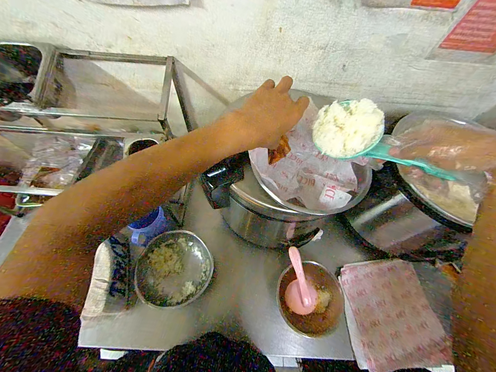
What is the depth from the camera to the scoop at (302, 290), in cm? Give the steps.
Opposite edges: (297, 248), (292, 311)
Physical size parallel to the image plane ~ 18.5 cm
Size in pixels = sqrt((297 - 292)**2 + (311 - 248)**2) = 63 px
Focal length ~ 210 px
Distance = focal length * physical size / size in pixels = 210 * 18.5 / 63 = 61.7 cm
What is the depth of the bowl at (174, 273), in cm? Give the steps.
Opposite edges: (134, 269), (214, 269)
Physical size parallel to the image plane ~ 24.4 cm
Size in pixels = 214 - 134 = 80 px
Distance = focal length * physical size / size in pixels = 210 * 24.4 / 80 = 64.0 cm
